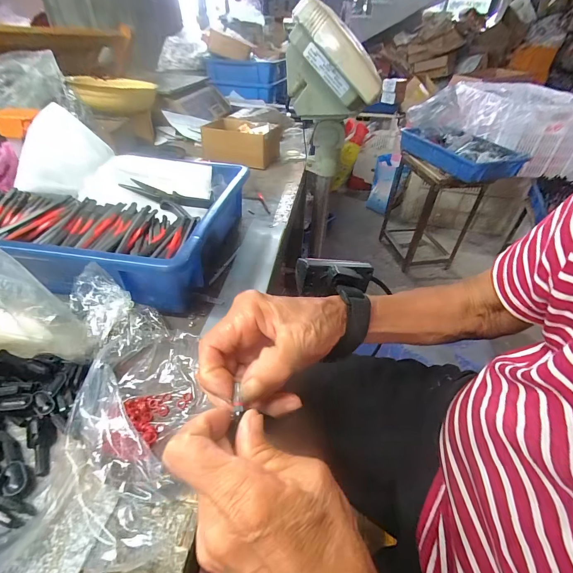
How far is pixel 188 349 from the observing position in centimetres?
27.7

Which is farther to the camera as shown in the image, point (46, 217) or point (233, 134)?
point (233, 134)

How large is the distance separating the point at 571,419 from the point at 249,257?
34.2 cm

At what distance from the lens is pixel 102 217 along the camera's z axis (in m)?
0.370

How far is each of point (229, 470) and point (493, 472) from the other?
188 mm

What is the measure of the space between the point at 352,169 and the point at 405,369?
1877 mm

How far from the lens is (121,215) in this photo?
0.370 m

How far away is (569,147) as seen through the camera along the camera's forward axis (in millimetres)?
1346

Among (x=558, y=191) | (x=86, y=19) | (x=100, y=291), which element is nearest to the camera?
(x=100, y=291)

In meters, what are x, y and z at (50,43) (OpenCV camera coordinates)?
(-0.639, -0.658, 0.850)

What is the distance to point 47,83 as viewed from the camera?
0.570m

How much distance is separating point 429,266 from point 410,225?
0.395 m

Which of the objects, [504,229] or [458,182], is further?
[504,229]

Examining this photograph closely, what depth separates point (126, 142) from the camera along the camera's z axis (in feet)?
2.441

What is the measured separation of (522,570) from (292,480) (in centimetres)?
15.1

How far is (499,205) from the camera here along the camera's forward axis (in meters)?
1.638

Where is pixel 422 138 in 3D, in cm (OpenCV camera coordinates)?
(55.0, -59.9, 127.6)

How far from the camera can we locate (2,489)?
8.06 inches

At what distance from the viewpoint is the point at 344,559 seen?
134 millimetres

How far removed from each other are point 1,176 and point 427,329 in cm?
59.7

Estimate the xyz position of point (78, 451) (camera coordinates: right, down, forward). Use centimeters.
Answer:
(-14.3, 11.4, 21.7)

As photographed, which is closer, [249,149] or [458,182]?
[249,149]

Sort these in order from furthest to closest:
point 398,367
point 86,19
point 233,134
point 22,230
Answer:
point 86,19 > point 233,134 > point 398,367 > point 22,230
